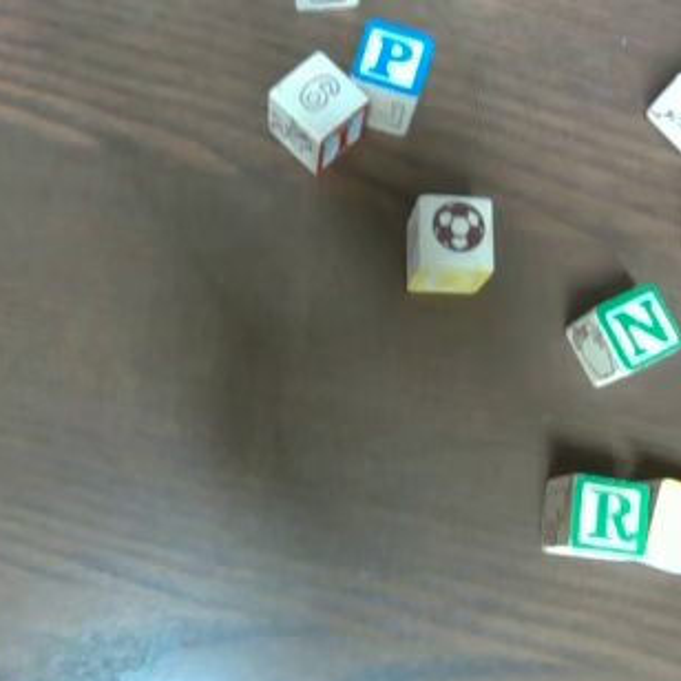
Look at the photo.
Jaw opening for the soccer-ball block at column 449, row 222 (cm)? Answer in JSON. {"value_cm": 3.3}
